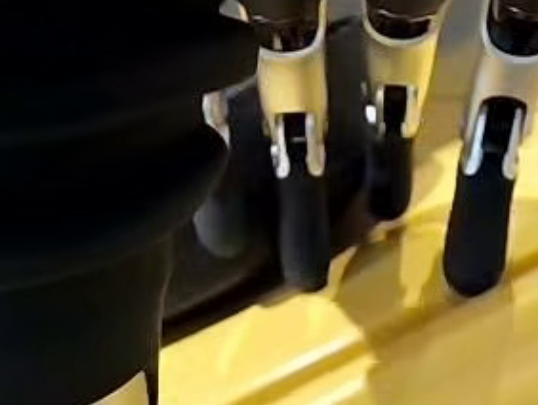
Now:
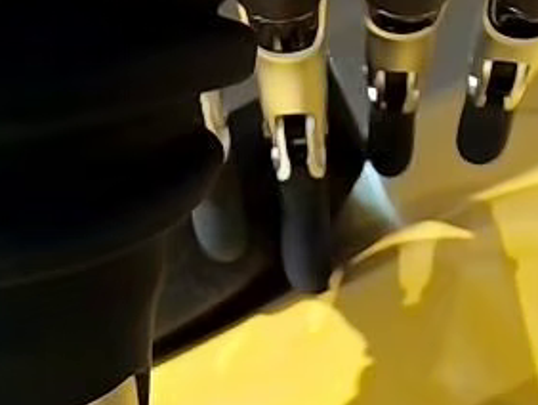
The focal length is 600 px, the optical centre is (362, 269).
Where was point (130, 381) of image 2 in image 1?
on the gripper
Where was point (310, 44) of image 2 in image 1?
on the gripper
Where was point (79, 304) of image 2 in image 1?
on the gripper
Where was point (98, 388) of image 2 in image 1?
on the gripper
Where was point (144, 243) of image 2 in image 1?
on the gripper
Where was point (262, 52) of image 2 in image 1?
on the gripper
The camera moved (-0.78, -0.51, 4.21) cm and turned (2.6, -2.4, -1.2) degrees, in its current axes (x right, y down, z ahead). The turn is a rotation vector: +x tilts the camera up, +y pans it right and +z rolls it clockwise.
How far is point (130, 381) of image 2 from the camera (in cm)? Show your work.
In image 1: it moves with the camera, so can't triangulate
Depth by eye: about 7.2 cm
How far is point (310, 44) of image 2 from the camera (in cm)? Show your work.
In image 1: it moves with the camera, so can't triangulate
Depth by eye: about 13.9 cm
